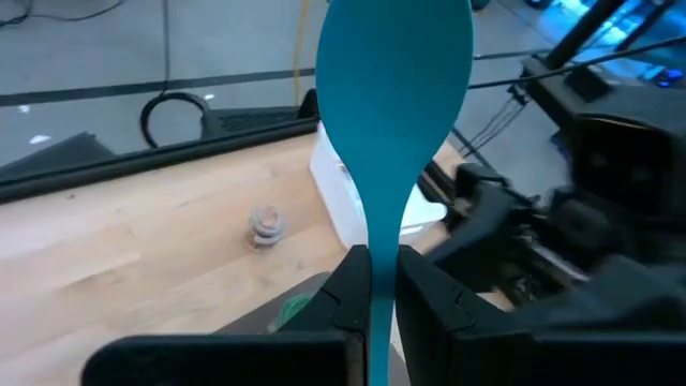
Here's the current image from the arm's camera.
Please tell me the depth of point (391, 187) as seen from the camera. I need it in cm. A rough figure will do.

Along the camera's viewing axis, point (391, 187) is 9 cm out.

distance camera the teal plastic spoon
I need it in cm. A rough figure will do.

The z-distance from the camera to the teal plastic spoon is 8 cm.

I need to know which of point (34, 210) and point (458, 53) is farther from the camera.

Ranking point (34, 210) and point (458, 53) by depth, the farther comes out as point (34, 210).

